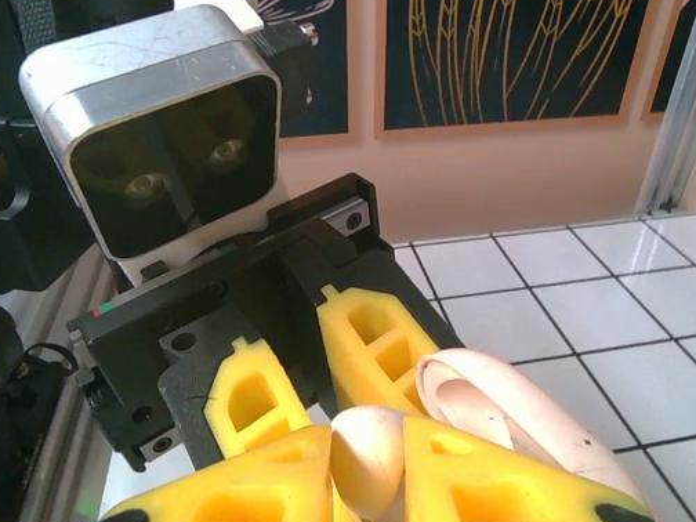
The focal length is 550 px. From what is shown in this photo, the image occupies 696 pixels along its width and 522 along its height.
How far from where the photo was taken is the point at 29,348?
1.581 ft

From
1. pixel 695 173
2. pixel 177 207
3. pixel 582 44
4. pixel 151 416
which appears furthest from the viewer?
pixel 695 173

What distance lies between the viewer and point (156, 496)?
0.07 m

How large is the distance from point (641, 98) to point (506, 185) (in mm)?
199

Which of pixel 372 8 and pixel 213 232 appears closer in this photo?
pixel 213 232

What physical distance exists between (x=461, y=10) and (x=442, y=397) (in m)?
0.57

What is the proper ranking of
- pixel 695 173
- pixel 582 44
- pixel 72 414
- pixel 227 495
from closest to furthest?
pixel 227 495, pixel 72 414, pixel 582 44, pixel 695 173

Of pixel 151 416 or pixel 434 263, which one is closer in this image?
pixel 151 416

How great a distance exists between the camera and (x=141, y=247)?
0.402ft

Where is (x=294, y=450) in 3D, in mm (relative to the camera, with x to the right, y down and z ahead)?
(-8, 28, 80)

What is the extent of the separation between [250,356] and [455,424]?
0.150ft

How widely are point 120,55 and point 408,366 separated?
0.08m

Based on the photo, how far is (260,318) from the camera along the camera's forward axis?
0.468ft

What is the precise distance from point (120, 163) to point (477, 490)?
79mm

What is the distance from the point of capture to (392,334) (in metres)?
0.12

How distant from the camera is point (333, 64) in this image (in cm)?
59.4

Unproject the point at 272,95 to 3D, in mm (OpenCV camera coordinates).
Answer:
(-15, -33, 109)

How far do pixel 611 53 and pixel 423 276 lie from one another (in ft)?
1.17

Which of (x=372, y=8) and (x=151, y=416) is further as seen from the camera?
(x=372, y=8)

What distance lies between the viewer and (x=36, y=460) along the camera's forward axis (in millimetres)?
408

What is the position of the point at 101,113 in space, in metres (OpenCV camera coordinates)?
(-0.041, -0.025, 0.091)

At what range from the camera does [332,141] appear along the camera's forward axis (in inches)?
25.28

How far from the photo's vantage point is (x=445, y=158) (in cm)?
68.0
